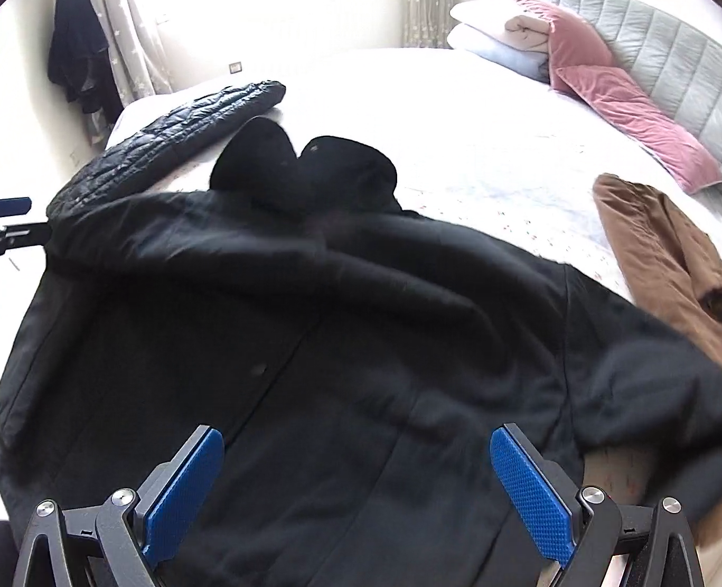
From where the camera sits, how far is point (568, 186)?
0.444 meters

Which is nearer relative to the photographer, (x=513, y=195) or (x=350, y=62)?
(x=513, y=195)

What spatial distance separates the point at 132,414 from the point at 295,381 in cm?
14.6

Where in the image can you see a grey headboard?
(701, 89)

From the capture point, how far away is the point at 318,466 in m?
0.195

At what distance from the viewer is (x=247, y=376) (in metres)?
0.235

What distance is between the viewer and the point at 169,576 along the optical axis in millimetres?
131

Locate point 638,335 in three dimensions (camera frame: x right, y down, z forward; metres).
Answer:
(0.285, 0.033, 0.239)

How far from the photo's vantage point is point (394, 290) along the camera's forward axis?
263 millimetres

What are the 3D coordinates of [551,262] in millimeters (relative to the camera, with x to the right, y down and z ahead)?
(197, -37, 295)

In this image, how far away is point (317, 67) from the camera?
813 millimetres

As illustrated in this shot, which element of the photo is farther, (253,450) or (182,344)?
(182,344)

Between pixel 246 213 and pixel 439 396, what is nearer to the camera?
pixel 439 396

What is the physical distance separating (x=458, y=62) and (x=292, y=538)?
1317mm

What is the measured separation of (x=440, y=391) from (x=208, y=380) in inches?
7.12

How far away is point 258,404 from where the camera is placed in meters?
0.221

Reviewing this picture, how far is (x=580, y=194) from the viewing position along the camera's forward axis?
1.424 ft

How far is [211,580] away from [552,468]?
0.222m
